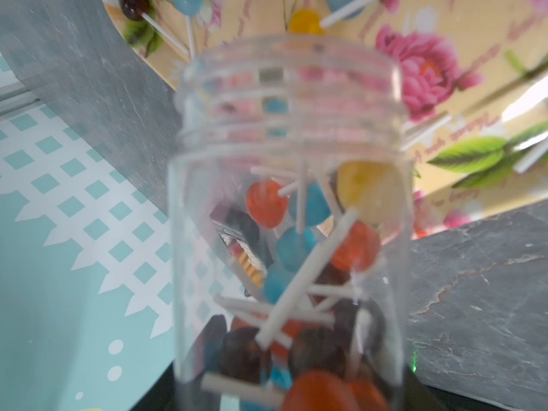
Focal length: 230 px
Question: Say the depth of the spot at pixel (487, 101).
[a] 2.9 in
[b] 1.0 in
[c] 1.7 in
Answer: a

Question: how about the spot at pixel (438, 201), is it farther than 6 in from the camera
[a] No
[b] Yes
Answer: a

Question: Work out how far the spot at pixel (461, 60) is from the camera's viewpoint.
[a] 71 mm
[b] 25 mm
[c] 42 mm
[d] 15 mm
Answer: a

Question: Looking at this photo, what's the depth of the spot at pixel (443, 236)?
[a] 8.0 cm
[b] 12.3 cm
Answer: b

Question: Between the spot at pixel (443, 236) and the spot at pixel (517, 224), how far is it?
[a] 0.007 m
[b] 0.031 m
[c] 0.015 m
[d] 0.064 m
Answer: b

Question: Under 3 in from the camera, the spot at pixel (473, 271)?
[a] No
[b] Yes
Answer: a

